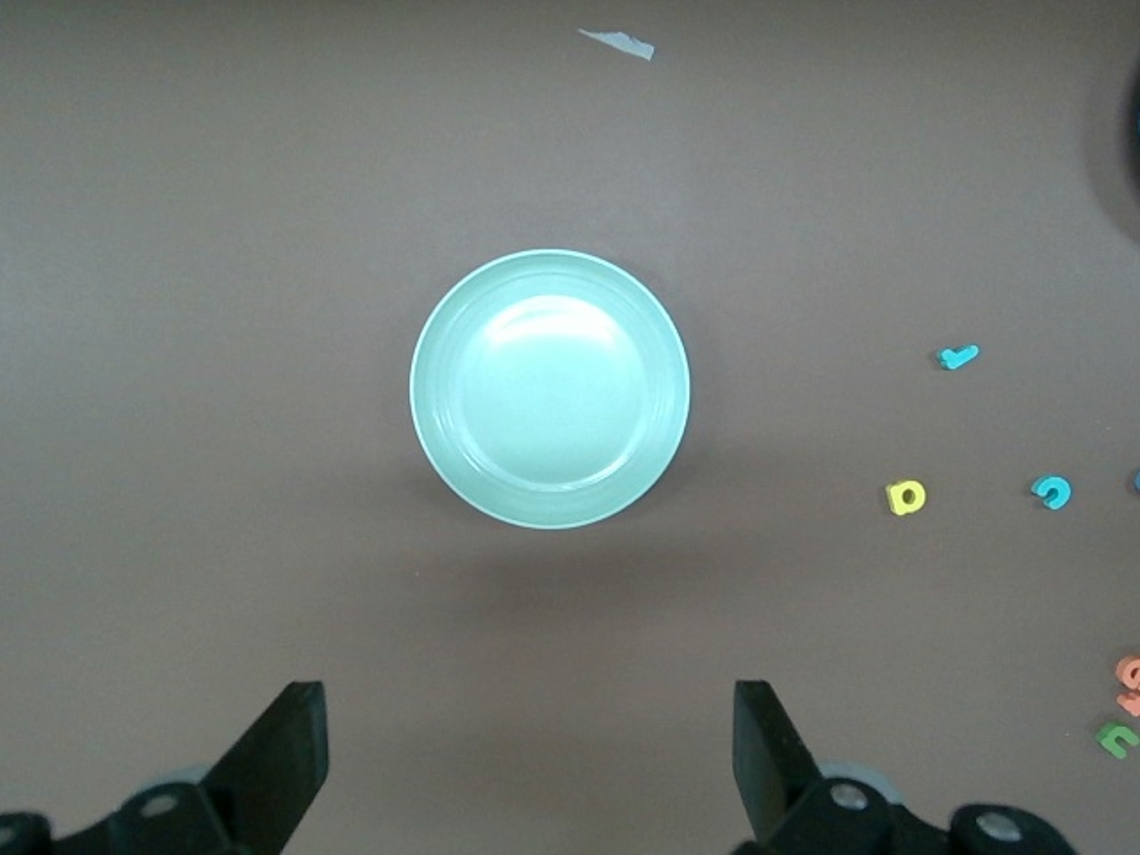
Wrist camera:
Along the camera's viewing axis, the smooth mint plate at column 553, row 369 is 50.4 centimeters out.
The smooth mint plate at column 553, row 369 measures 19.6 centimeters across.
